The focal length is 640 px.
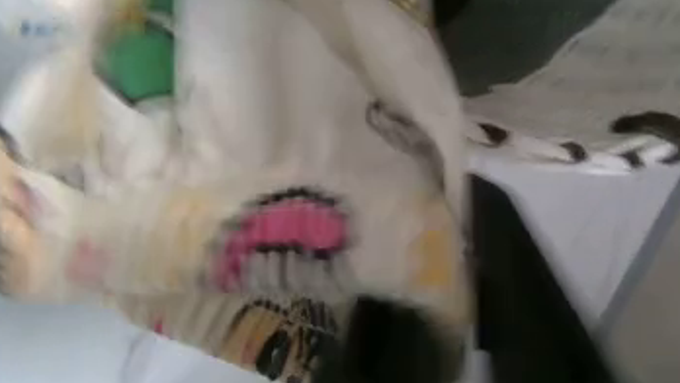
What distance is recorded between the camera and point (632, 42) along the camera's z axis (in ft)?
1.04

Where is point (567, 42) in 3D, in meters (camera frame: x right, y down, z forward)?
(0.133, -0.087, 0.360)

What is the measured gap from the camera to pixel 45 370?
603mm

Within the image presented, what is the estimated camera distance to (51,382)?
60.7 cm

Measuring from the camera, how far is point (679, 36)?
29.9 centimetres

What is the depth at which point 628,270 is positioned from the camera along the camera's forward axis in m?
0.94

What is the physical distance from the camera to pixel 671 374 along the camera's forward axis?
834mm

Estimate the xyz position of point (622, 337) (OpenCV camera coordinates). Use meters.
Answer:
(0.421, 0.218, 0.901)

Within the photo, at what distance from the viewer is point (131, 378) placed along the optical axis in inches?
25.18

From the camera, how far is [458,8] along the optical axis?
1.670 ft

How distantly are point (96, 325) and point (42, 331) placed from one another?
0.05 metres

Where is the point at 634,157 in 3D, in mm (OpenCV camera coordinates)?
(109, -13, 227)

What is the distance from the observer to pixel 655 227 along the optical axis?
938mm
